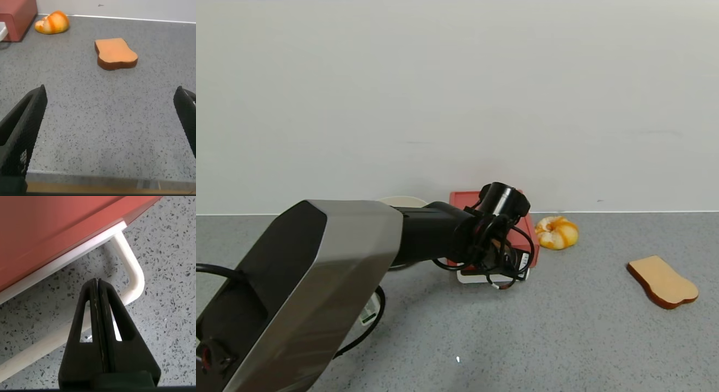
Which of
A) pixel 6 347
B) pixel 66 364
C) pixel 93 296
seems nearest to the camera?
pixel 66 364

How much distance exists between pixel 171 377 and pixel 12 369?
0.535 ft

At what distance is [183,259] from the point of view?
0.624 ft

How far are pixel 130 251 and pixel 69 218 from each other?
0.186 ft

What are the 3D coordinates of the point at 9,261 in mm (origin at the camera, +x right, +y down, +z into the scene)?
(-44, -16, 84)

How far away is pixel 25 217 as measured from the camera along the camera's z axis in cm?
8.7

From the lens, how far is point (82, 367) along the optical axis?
0.07 metres

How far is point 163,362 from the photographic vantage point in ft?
0.63

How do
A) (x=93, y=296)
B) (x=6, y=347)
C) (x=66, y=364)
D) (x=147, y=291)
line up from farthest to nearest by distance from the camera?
(x=147, y=291) > (x=6, y=347) > (x=93, y=296) > (x=66, y=364)

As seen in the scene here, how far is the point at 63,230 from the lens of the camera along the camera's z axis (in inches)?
3.53

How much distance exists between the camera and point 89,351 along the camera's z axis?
74 millimetres

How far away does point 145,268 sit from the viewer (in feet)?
0.60

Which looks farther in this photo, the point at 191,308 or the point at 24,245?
the point at 191,308

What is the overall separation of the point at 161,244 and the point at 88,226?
0.384 ft

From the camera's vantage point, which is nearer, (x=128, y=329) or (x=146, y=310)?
(x=128, y=329)

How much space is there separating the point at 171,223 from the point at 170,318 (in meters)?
0.10

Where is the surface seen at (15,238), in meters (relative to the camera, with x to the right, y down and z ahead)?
(-0.042, -0.028, 0.085)

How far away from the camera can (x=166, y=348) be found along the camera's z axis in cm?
19.3

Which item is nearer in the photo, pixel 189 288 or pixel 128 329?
pixel 128 329

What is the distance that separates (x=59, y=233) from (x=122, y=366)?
6.9 centimetres

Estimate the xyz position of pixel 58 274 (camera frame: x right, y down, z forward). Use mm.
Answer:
(-38, -18, 165)

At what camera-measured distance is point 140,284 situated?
5.23 inches

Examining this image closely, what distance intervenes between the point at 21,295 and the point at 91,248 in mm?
86
